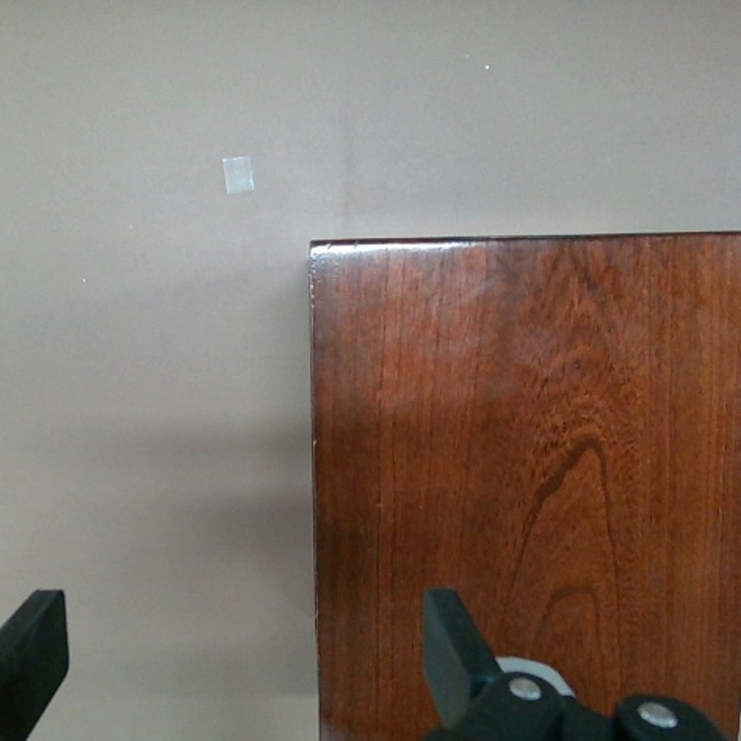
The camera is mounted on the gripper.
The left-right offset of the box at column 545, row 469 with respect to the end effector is 6.3 inches to the right.
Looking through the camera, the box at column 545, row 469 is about 13.7 inches away.
